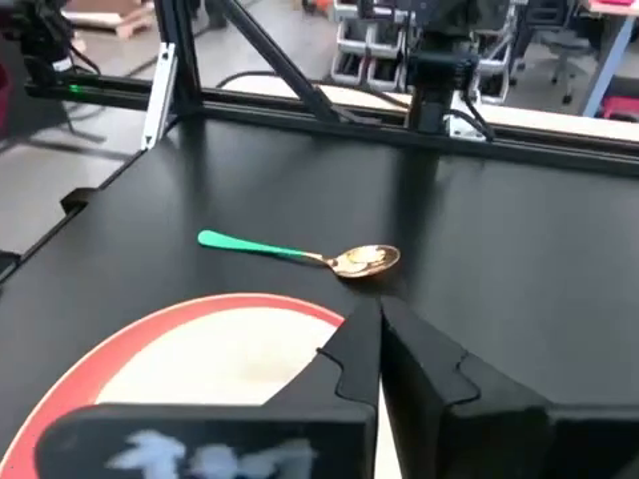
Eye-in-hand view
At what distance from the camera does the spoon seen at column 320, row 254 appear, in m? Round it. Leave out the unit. 0.4
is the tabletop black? Yes, the tabletop is black.
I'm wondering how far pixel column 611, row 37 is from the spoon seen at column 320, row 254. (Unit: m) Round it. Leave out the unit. 2.5
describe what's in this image A wrist camera view of a black tabletop with a green-handled, gold-coloured spoon and a white plate with a red rim, with dark gripper fingers in the foreground and a metal frame and workshop floor behind.
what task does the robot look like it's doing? It may be about to pick up the spoon or move it to or from the plate, but the gripper isn't holding it yet.
